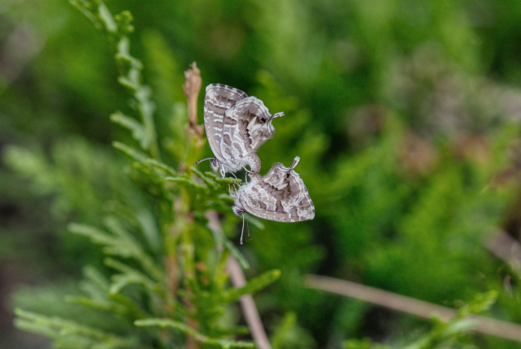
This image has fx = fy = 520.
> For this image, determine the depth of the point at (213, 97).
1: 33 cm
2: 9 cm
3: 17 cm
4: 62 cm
2
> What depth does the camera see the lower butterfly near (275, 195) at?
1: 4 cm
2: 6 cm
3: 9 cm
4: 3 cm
3
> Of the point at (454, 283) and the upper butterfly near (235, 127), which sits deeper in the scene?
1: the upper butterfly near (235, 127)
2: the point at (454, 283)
2
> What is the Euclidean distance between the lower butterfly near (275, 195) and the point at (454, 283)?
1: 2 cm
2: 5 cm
2
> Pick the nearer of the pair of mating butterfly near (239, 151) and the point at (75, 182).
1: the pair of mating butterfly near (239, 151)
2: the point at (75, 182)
1
